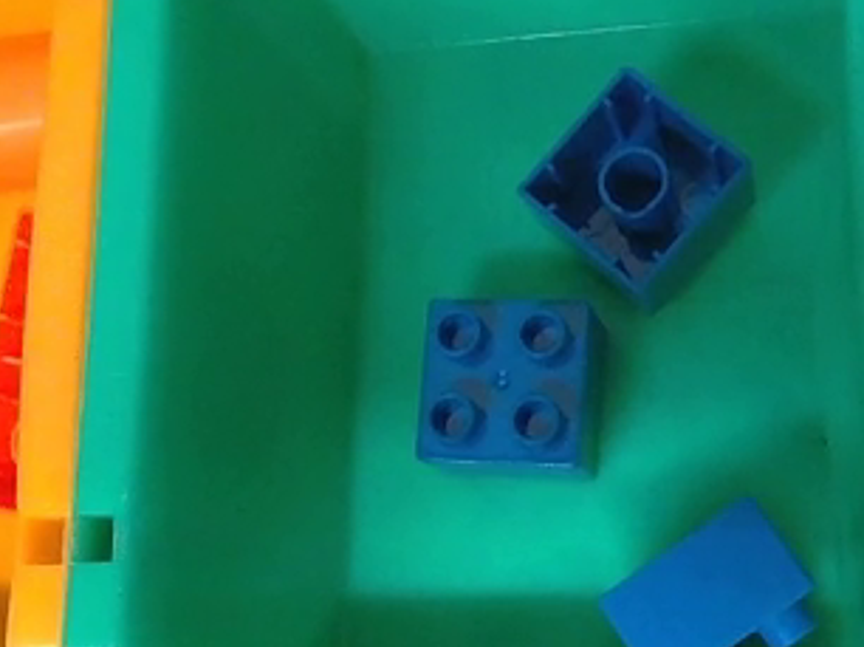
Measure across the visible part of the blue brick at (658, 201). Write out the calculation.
True span ≈ 3.5 cm
Opposite edges: (575, 128), (713, 249)
Span in pixels = √((713 - 575)² + (249 - 128)²) = 184 px
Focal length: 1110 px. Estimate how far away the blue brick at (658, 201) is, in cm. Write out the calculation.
Distance from the camera = focal length · true span / span in pixels = 1110 · 3.5 / 184 = 21.1 cm
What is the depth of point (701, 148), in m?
0.203
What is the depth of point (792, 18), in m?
0.224
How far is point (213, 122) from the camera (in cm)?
17.7
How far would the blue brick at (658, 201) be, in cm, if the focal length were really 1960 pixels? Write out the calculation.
Distance from the camera = focal length · true span / span in pixels = 1960 · 3.5 / 184 = 37.3 cm
